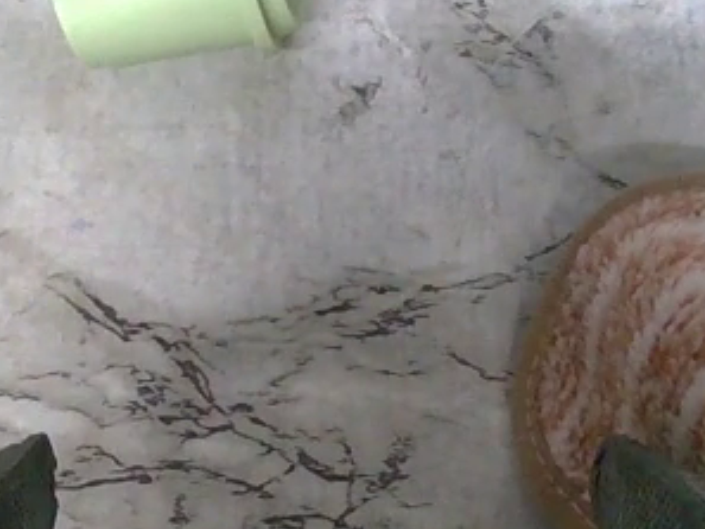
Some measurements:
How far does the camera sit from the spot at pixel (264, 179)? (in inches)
The range from the camera to the spot at pixel (264, 179) is 7.6 inches.
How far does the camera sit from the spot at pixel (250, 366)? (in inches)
The range from the camera to the spot at pixel (250, 366) is 7.1 inches.
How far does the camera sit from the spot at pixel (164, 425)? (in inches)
The range from the camera to the spot at pixel (164, 425) is 7.0 inches.
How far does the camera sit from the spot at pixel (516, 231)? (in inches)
The range from the camera to the spot at pixel (516, 231) is 7.5 inches.
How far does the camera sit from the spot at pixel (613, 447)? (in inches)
The range from the camera to the spot at pixel (613, 447) is 5.5 inches.
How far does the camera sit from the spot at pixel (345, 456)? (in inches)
The range from the camera to the spot at pixel (345, 456) is 6.9 inches.
